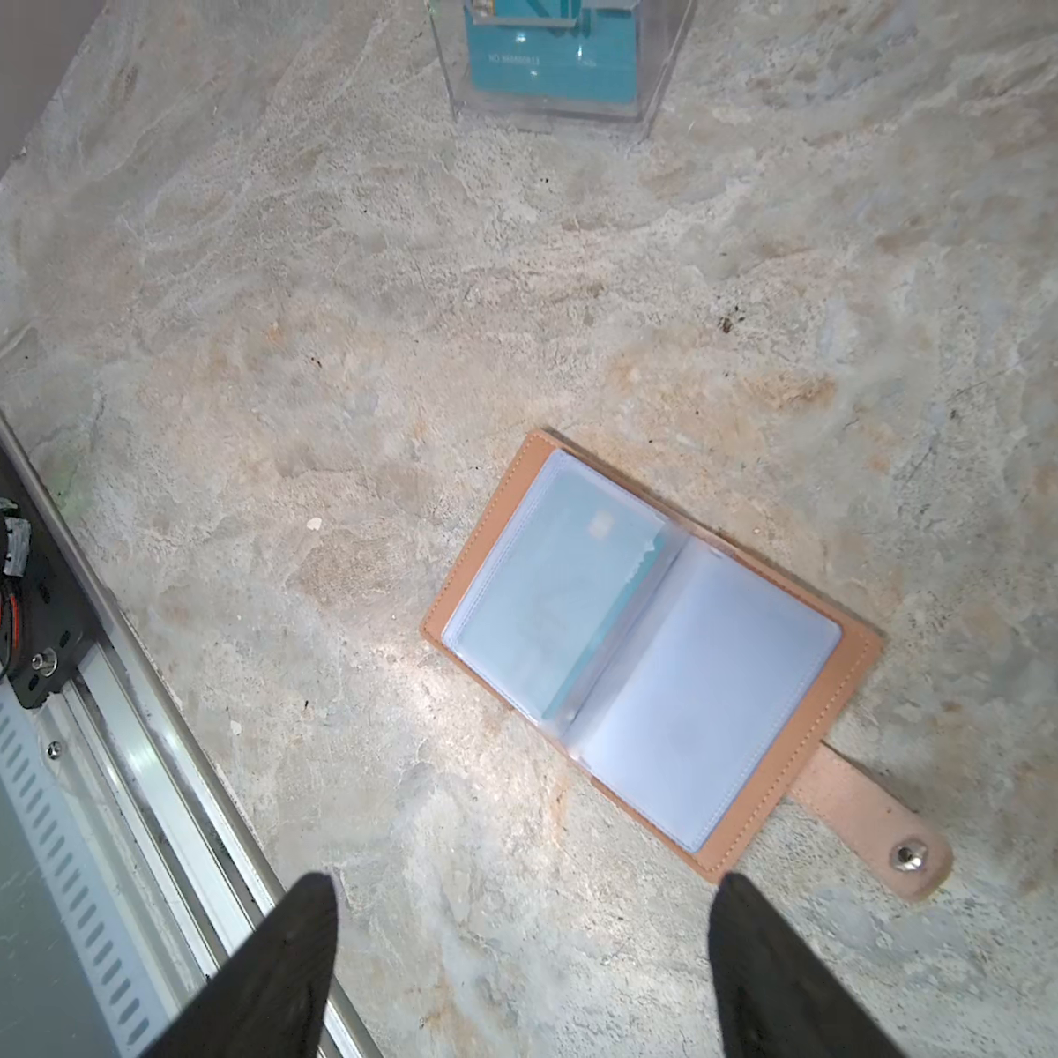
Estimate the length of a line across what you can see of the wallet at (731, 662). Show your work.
Actual size ≈ 10.5 cm
Edge pixels: (636, 819), (785, 575)
Size in pixels = √((785 - 636)² + (819 - 575)²) = 286 px
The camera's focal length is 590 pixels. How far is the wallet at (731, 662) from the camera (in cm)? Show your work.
Depth = focal length × actual size / size in pixels = 590 × 10.5 / 286 = 21.7 cm
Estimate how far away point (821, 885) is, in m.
0.215
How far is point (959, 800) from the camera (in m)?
0.203
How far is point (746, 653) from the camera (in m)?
0.224
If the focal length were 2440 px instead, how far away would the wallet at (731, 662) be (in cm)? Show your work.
Depth = focal length × actual size / size in pixels = 2440 × 10.5 / 286 = 89.6 cm
